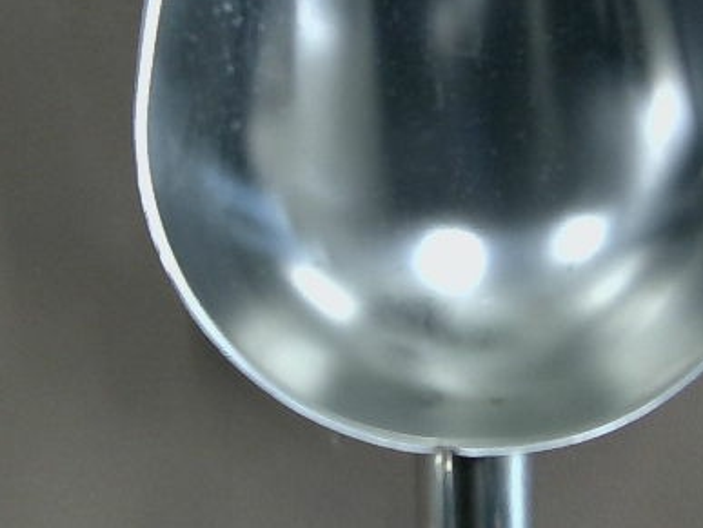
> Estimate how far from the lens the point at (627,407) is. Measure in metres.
0.139
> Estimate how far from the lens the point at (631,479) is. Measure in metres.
0.176
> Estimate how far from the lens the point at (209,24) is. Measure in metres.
0.147
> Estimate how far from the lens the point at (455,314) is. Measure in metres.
0.150
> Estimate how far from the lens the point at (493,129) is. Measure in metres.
0.153
